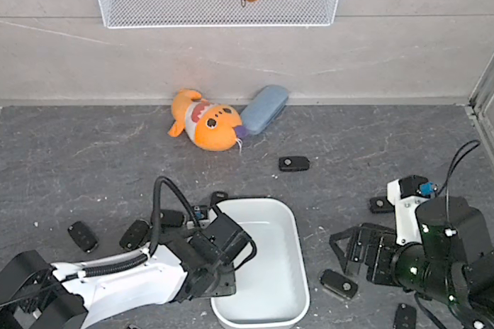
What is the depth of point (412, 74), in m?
1.20
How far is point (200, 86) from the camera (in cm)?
124.5
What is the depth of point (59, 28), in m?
1.11
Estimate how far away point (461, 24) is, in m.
1.11
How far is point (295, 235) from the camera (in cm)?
93.2
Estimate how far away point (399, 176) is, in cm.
109.7
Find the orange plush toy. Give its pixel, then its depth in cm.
(208, 125), 107.4 cm
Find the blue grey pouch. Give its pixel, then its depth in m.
(267, 104), 1.197 m
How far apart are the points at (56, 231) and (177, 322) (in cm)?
30.4
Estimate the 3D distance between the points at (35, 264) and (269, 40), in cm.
79.1
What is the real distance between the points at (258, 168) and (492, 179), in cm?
49.6
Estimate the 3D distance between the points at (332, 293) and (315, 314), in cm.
5.1
